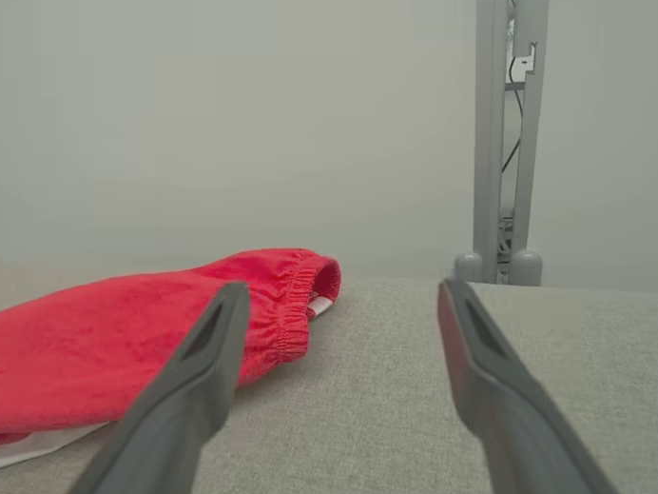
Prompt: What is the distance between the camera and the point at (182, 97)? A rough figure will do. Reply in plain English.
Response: The point at (182, 97) sits about 25 inches away.

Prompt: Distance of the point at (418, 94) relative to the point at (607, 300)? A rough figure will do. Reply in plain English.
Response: The distance is about 13 inches.

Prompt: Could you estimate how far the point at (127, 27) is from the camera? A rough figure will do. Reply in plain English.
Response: It's roughly 24 inches from the lens.

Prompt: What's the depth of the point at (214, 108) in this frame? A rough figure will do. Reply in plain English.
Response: Somewhere near 25 inches.

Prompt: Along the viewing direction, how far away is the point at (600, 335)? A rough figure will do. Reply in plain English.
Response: 11 inches, roughly.

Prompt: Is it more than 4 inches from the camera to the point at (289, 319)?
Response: yes

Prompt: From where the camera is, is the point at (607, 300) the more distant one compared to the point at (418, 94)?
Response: no

